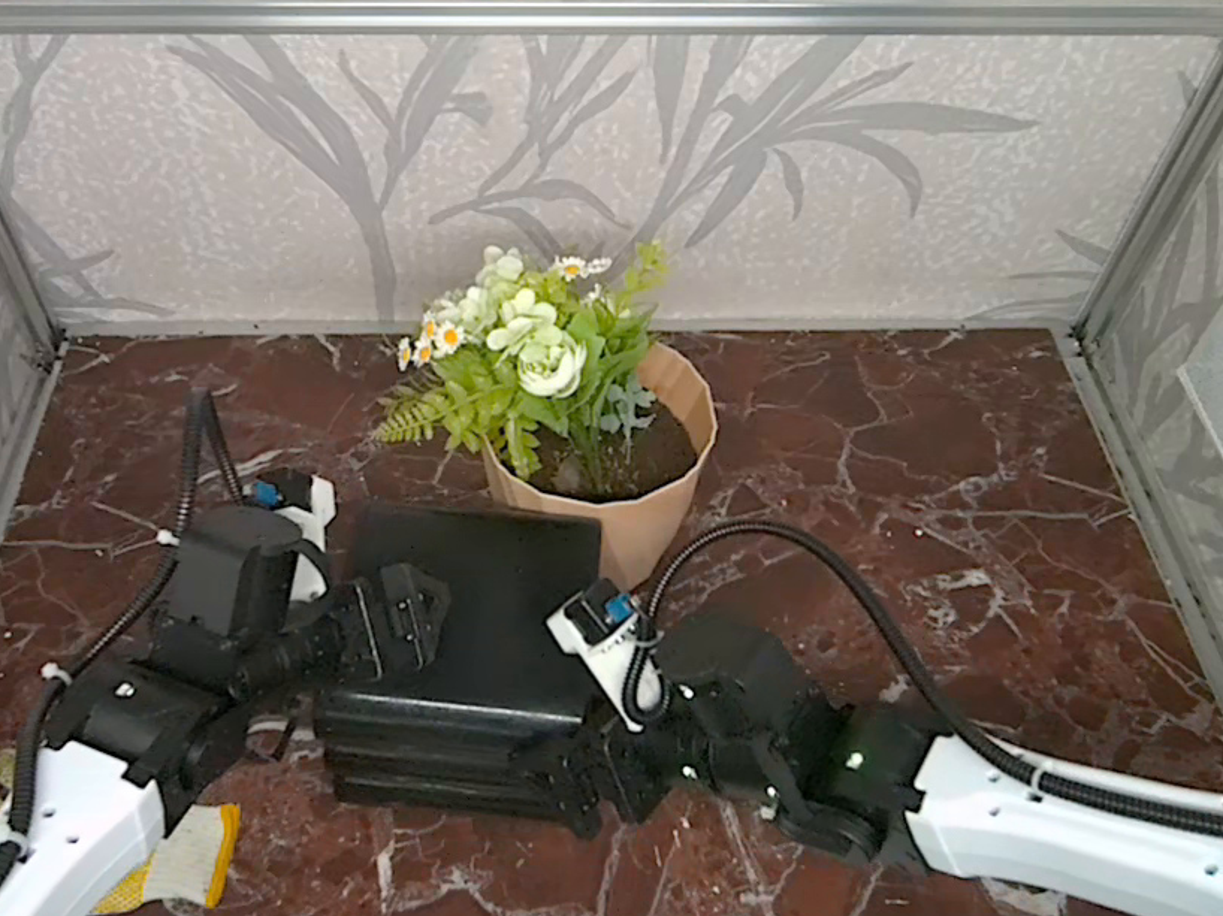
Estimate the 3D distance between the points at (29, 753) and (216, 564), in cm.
13.0
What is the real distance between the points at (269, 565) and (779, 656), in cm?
28.6
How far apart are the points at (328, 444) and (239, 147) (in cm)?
30.9
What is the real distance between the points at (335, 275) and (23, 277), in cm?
33.3
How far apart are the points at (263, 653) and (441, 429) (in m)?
0.222
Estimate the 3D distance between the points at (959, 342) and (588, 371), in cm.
61.1
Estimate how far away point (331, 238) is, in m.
1.183
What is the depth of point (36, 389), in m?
1.238
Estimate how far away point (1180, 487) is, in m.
1.130
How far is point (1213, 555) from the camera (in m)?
1.080
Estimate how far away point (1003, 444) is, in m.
1.130
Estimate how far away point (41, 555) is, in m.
1.047
